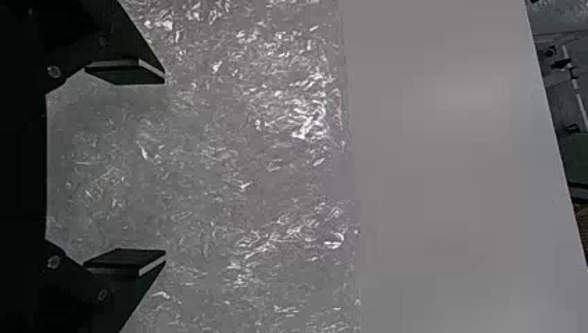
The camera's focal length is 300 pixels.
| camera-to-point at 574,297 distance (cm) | 28.9 |
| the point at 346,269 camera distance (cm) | 20.4 |
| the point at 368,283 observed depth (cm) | 21.9 |
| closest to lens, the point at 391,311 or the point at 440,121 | point at 391,311 |
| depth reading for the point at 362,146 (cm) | 23.0 |
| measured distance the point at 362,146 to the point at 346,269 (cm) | 9.1 |
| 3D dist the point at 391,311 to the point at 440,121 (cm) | 16.1 |
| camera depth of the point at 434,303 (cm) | 23.7 |
